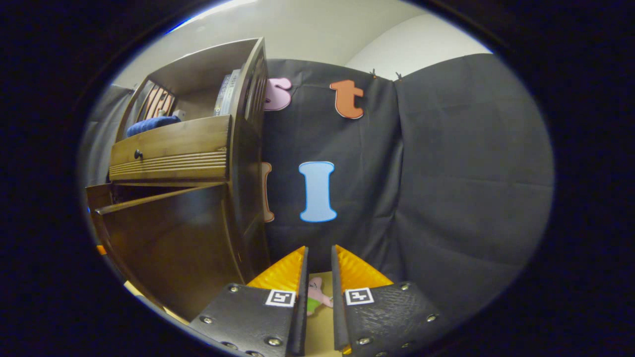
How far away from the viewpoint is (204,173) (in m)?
0.237

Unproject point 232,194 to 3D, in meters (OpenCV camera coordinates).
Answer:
(-0.158, 0.024, 0.261)

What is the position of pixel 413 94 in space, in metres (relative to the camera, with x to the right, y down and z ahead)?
(0.456, -0.474, 0.547)

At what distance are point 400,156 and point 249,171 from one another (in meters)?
0.631

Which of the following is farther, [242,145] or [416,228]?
[416,228]

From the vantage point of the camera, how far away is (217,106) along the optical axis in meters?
0.317

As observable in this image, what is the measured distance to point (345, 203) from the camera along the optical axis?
63.7cm

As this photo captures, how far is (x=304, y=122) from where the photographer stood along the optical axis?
1.945 feet

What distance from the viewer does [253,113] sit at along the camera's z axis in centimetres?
38.7

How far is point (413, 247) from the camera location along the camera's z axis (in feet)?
1.700

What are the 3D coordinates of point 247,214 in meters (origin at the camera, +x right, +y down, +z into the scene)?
(-0.173, 0.088, 0.351)

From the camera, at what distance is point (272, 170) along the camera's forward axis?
1.910 feet

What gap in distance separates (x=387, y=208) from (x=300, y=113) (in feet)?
1.978

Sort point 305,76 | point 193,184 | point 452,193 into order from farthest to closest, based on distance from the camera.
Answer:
point 305,76
point 452,193
point 193,184

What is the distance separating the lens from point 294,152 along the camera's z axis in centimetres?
59.4

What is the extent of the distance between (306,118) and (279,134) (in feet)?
0.436

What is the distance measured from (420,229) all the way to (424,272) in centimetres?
20.7

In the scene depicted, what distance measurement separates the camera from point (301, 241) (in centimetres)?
61.4

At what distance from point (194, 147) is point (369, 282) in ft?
1.116

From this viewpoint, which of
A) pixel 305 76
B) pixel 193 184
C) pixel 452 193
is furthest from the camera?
pixel 305 76

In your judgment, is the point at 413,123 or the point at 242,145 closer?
the point at 242,145

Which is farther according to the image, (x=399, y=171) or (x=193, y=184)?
(x=399, y=171)

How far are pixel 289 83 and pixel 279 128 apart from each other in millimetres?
260
